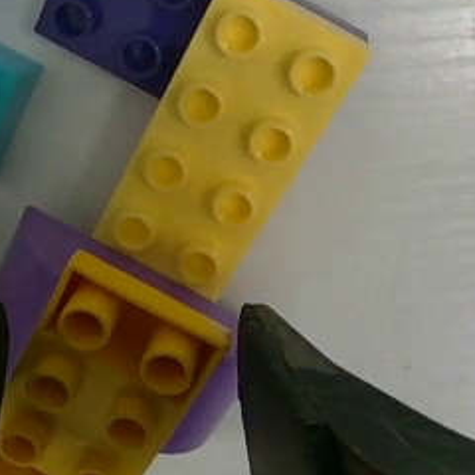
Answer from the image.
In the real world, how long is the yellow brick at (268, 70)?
5.8 cm
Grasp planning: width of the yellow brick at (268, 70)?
2.9 cm
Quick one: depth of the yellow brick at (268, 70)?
14.4 cm
